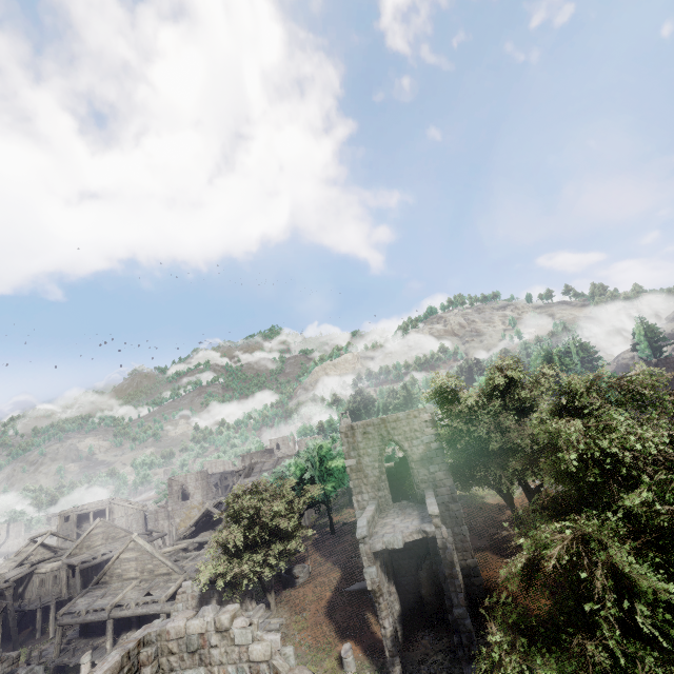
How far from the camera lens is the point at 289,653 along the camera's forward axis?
10195 millimetres

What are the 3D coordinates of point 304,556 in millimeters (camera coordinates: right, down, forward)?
(-2655, 18152, 27859)

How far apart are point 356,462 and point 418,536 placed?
6.52 metres

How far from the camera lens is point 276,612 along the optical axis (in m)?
20.5

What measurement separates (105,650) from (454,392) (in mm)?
28746

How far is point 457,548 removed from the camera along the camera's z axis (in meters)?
18.7

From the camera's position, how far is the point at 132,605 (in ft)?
75.4

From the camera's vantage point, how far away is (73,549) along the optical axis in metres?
38.0

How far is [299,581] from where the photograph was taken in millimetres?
23266

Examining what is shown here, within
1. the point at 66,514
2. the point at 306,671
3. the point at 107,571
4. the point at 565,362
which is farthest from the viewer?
the point at 66,514

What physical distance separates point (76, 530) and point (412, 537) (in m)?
66.4

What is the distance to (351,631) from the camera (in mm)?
17906

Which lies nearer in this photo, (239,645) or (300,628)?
(239,645)

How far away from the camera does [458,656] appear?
14820 mm

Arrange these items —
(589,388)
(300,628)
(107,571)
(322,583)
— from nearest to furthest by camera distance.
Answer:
(589,388)
(300,628)
(322,583)
(107,571)

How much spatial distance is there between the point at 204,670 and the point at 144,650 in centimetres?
194

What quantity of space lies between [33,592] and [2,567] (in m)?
8.89

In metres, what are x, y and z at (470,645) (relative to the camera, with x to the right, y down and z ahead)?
(5.29, 12.23, 13.38)

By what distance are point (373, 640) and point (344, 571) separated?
20.4 ft

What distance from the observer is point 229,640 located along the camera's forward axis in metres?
10.2

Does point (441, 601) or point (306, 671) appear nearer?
point (306, 671)

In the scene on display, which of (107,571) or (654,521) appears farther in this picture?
(107,571)

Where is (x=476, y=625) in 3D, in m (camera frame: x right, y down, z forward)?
(6.77, 13.98, 16.36)
